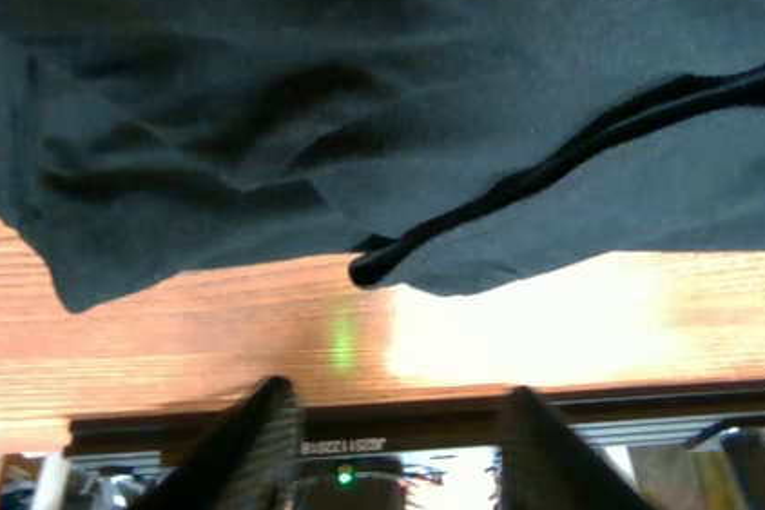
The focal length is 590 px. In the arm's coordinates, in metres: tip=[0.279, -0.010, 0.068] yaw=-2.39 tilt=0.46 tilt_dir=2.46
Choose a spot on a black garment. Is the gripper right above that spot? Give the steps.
Black garment: pixel (483, 77)
Spot straight below the gripper: (382, 151)
Error right in the image ≈ 0.022 m
Error up in the image ≈ 0.013 m
Image right, in the arm's axes = (cos(yaw), sin(yaw)) = (cos(-2.39), sin(-2.39)) = (-0.731, -0.683)
Image up, in the arm's axes = (-sin(yaw), cos(yaw)) = (0.683, -0.731)
Move = error right × image right + error up × image up = 0.022 × (-0.731, -0.683) + 0.013 × (0.683, -0.731) = (-0.007, -0.025) m
Goal = tip + move = (0.279, -0.010) + (-0.007, -0.025) = (0.272, -0.035) m
Length of the move = √((-0.007)² + (-0.025)²) = 0.026 m
Lined up (within 0.02 m)? 0.026 ≥ 0.02, so no
